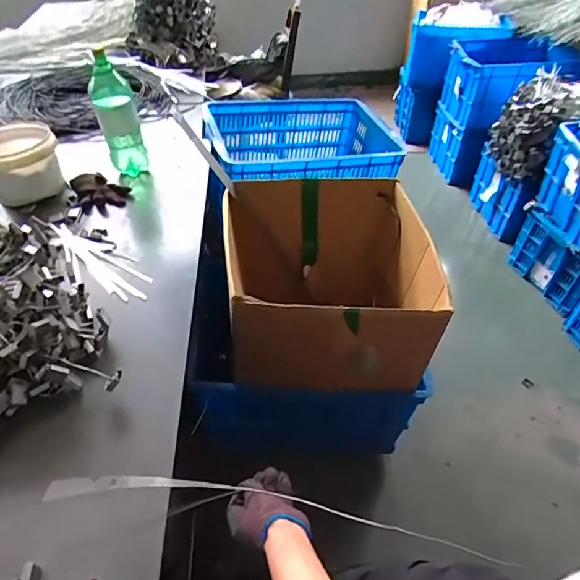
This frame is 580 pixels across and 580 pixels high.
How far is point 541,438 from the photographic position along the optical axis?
157.3cm

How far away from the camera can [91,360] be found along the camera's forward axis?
781mm

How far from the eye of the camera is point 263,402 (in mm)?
1280

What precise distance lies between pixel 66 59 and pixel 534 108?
216.3 cm

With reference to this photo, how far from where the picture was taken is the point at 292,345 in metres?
0.98

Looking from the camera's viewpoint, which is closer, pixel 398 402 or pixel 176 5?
pixel 398 402

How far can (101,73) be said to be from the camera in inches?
43.54

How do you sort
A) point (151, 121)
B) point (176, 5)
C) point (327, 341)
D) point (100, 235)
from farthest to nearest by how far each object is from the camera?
point (176, 5), point (151, 121), point (100, 235), point (327, 341)

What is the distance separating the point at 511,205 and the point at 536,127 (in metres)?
0.40

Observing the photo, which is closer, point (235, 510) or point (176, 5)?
point (235, 510)

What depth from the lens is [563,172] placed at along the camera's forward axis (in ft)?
6.12

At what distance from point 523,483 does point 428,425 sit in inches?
13.01

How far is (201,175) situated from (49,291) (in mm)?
581

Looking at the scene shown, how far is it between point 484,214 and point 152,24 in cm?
196.6

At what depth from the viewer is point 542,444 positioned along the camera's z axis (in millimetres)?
1571

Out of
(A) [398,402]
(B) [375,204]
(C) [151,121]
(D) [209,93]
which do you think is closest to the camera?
(B) [375,204]

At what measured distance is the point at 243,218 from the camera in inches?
49.62

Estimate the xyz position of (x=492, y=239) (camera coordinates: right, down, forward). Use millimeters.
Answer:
(1100, -273, 2445)

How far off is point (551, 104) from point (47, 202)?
2.21m

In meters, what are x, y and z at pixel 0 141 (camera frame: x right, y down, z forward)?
(-0.803, -0.410, 1.190)

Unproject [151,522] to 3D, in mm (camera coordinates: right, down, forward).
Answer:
(-188, 316, 578)

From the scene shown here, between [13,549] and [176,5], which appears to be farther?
[176,5]

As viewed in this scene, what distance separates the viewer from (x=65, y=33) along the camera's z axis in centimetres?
229.8
